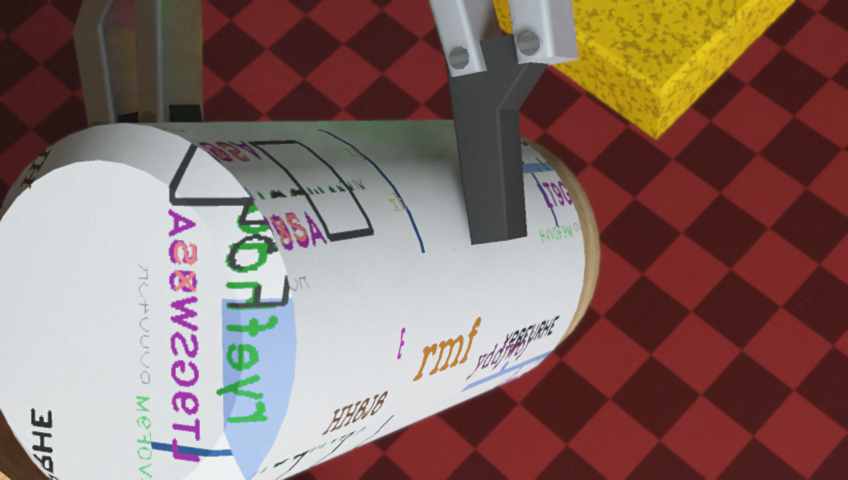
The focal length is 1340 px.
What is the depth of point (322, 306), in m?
0.22
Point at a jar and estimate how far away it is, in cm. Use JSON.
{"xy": [266, 293], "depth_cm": 21.0}
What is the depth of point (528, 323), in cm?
29.8
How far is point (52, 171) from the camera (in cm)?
22.4
